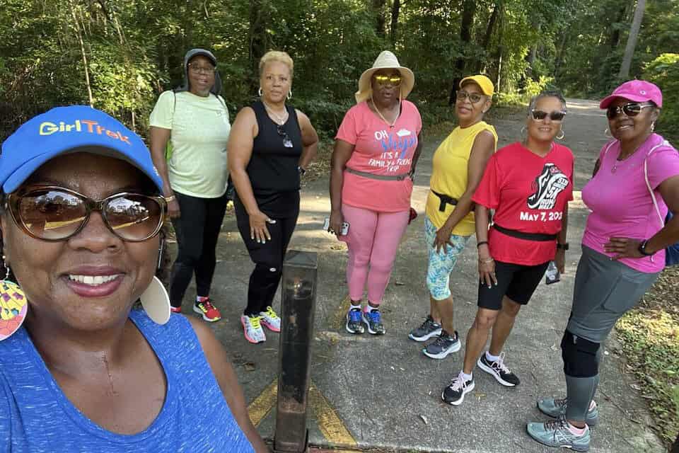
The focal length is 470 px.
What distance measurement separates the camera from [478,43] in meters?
17.7

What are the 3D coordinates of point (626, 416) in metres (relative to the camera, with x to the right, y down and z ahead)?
(1.95, 1.29, 3.17)

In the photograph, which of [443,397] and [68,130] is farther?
[443,397]

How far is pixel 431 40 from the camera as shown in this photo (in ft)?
51.0

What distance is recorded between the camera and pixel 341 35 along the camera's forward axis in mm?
10734

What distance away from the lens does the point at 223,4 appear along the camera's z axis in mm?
8953

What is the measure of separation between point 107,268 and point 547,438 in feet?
9.23

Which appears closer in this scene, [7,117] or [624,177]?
[624,177]

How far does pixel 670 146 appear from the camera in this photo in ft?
7.74

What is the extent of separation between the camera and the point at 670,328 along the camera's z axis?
4.31 meters

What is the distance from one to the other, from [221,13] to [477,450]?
8.76 metres

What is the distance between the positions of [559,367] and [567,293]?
1.59m

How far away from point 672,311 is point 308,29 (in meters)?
8.68

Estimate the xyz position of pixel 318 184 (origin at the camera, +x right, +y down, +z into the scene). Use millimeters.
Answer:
(-378, -763, 8461)

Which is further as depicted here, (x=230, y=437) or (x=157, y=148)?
(x=157, y=148)

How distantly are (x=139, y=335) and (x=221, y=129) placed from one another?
7.71ft

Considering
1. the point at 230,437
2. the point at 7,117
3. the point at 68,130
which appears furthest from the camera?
the point at 7,117

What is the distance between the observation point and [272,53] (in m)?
3.24

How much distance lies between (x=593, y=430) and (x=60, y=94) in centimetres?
728

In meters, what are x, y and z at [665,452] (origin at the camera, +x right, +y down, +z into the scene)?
(2.01, 1.39, 2.88)

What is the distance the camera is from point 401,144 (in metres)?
3.46

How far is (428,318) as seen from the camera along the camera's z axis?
157 inches

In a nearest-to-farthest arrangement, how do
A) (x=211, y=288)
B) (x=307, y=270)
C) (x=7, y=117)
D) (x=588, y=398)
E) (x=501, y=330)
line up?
(x=307, y=270) → (x=588, y=398) → (x=501, y=330) → (x=211, y=288) → (x=7, y=117)
